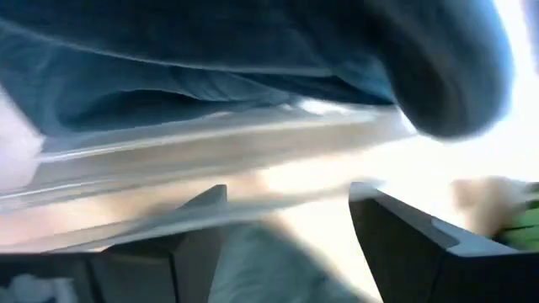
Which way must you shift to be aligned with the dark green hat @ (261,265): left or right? left
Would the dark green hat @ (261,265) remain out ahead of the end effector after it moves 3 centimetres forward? yes
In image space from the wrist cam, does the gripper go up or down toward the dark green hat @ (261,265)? down
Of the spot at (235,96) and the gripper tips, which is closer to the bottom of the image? the gripper tips
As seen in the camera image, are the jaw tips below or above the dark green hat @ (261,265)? above
